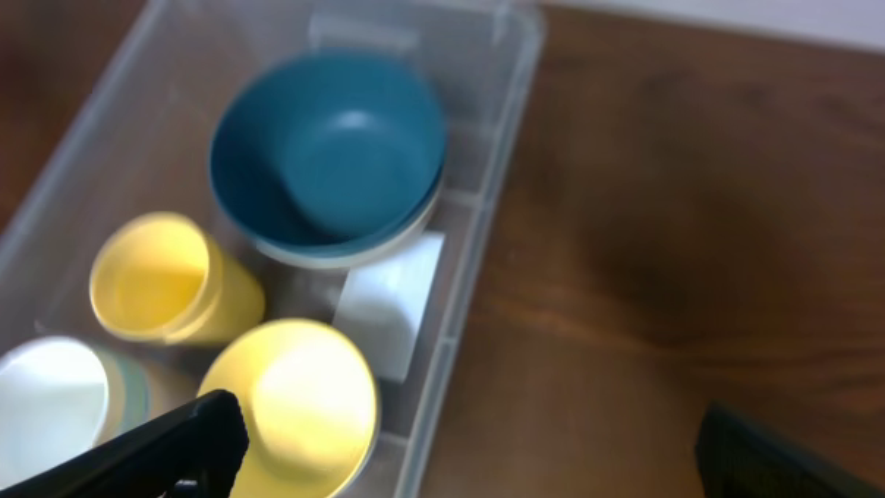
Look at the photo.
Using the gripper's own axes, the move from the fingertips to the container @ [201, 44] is one hundred ninety-nine millimetres to the left, seventy-three millimetres up and three hundred eighteen millimetres forward.
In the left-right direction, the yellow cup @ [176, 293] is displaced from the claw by two hundred millimetres to the left.
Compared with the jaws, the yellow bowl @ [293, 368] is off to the left.
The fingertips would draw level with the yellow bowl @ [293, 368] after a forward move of two hundred nine millimetres.
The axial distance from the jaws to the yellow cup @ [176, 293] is two hundred fifteen millimetres.
